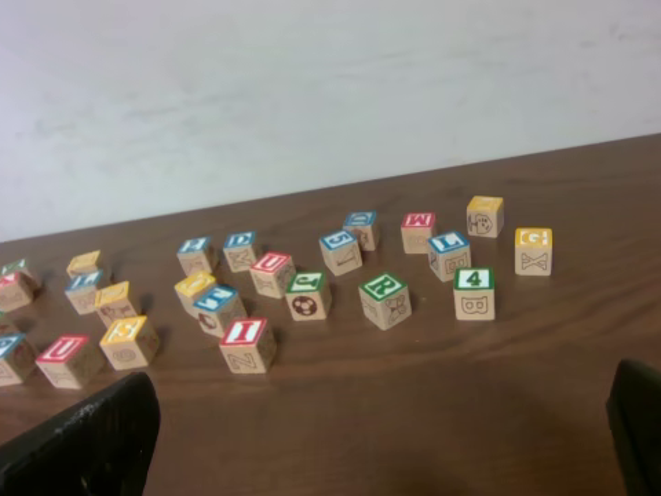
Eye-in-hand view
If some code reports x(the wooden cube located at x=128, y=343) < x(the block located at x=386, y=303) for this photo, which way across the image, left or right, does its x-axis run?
Right.
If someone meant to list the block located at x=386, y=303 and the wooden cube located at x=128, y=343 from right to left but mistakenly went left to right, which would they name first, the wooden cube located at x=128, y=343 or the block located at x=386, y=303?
The wooden cube.
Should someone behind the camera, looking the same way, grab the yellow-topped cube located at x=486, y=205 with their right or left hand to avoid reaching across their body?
Right.
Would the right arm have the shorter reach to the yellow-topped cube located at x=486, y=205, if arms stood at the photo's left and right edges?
Yes.
